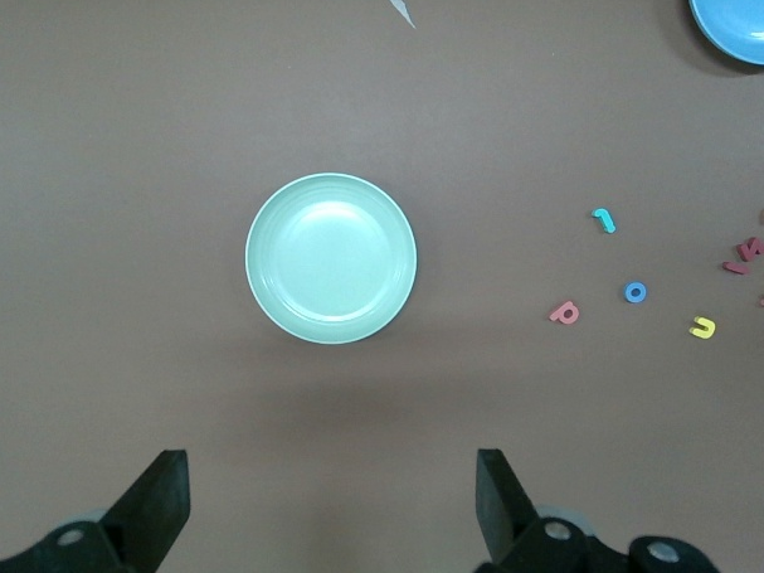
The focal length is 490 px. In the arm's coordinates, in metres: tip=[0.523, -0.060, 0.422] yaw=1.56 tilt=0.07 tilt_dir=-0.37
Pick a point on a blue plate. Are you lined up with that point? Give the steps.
Blue plate: pixel (331, 251)
Where the gripper would land: (365, 274)
Gap right in the picture: about -0.040 m
Gap up in the picture: about 0.029 m
Picture right, in the arm's axes = (cos(yaw), sin(yaw)) = (cos(1.56), sin(1.56)) = (0.011, 1.000)
Picture up, in the arm's axes = (-sin(yaw), cos(yaw)) = (-1.000, 0.011)
Move = gap right * picture right + gap up * picture up = -0.040 * (0.011, 1.000) + 0.029 * (-1.000, 0.011) = (-0.029, -0.040) m
Target = tip + move = (0.523, -0.060) + (-0.029, -0.040) = (0.494, -0.100) m
Distance to move = sqrt((-0.029)^2 + (-0.040)^2) = 0.049 m
Lined up (within 0.02 m)? 0.049 >= 0.02, so no
